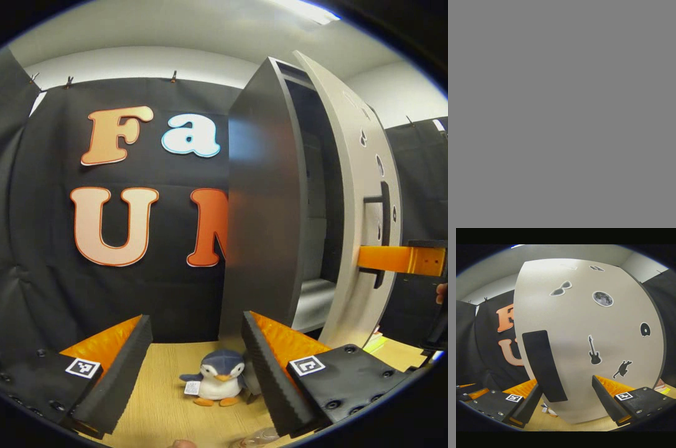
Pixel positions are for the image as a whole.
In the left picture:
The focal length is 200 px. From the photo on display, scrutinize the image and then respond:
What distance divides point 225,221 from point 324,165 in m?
0.455

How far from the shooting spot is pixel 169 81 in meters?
0.688

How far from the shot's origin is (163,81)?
679 mm

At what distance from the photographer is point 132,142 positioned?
62.7 centimetres

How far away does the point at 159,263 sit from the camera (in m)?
0.624

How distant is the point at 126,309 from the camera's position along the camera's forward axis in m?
0.592

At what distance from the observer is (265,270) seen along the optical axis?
1.168 ft

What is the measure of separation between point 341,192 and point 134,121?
81.9 centimetres

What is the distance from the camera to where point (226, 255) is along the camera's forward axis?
1.885 feet

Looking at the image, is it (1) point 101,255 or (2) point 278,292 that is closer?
(2) point 278,292

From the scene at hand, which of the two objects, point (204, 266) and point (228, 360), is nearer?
point (228, 360)

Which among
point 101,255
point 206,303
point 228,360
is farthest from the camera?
point 206,303

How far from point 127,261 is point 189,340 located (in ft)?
1.437

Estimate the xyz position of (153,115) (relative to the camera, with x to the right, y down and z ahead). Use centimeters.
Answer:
(-26.7, -50.4, 66.0)

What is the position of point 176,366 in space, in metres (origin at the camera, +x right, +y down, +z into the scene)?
(-0.133, 0.537, 0.487)

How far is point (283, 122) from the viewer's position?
0.969 ft

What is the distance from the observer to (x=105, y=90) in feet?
1.931

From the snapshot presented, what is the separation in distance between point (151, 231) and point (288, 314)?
50.6 centimetres

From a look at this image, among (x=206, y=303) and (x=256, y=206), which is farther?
(x=206, y=303)

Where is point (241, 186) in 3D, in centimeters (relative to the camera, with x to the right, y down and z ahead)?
(4.6, -10.8, 48.9)

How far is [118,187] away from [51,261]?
422mm

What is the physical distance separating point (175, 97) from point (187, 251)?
29.55 inches

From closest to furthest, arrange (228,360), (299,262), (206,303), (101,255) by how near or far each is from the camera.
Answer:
1. (299,262)
2. (228,360)
3. (101,255)
4. (206,303)
